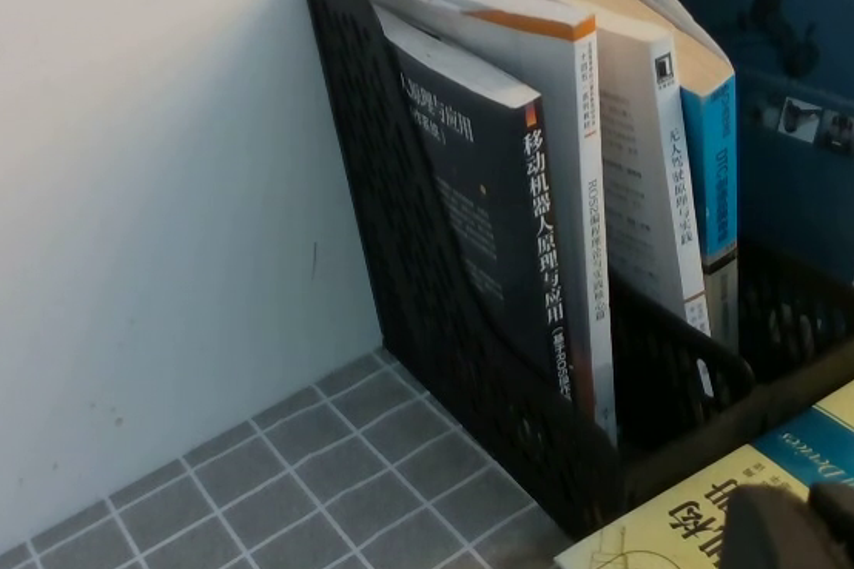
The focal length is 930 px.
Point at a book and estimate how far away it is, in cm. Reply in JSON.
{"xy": [477, 116], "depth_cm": 39.5}
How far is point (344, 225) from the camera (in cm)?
60.1
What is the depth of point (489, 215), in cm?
43.1
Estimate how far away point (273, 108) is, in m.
0.533
